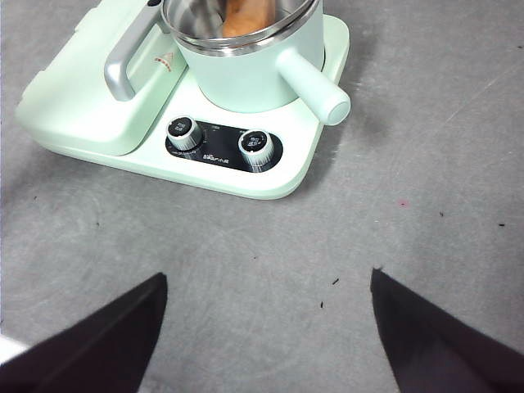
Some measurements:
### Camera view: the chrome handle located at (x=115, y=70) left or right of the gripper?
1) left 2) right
1)

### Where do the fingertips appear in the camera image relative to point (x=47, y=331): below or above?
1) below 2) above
2)

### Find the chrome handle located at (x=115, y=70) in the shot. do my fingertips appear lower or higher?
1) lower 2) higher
1)

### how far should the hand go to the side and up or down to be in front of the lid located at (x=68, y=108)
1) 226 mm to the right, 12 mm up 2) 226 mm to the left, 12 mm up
2)

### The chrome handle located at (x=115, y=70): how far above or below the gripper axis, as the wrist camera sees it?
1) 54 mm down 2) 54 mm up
2)

